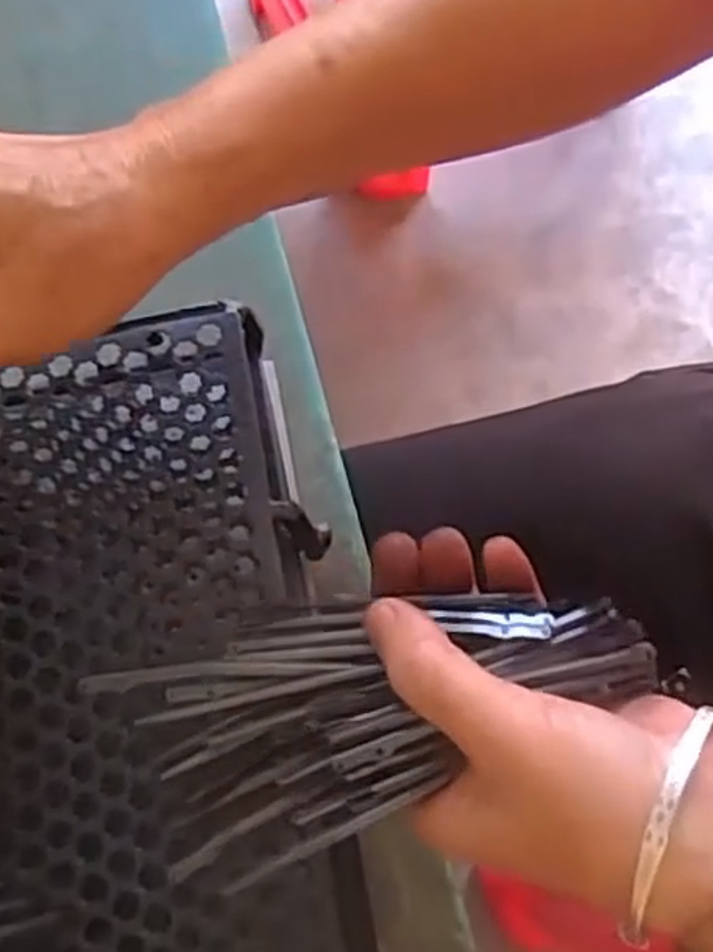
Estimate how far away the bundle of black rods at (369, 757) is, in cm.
27.3
